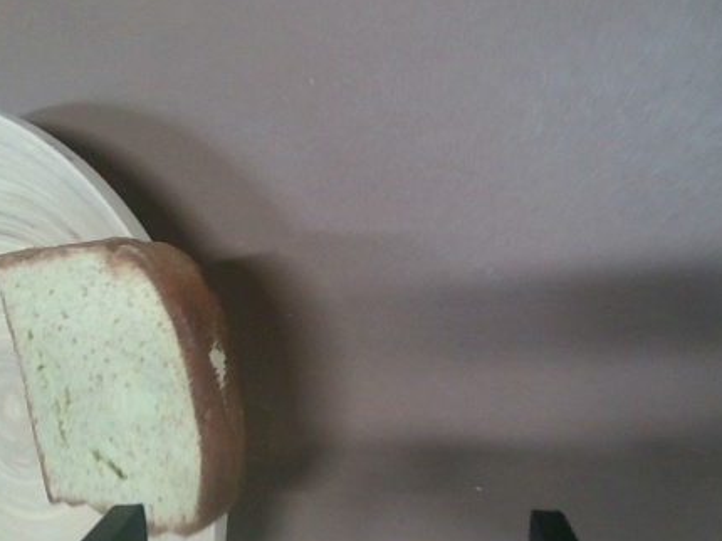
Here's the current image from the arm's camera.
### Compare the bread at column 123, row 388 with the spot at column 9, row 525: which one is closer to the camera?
The closer one is the bread at column 123, row 388.

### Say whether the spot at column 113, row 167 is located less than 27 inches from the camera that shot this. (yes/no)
Yes.

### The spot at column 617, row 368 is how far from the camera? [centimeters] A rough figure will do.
Close to 22 centimeters.

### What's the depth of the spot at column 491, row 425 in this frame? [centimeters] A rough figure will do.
Close to 24 centimeters.

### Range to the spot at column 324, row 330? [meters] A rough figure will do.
Roughly 0.26 meters.

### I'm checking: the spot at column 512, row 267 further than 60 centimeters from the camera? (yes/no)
No.

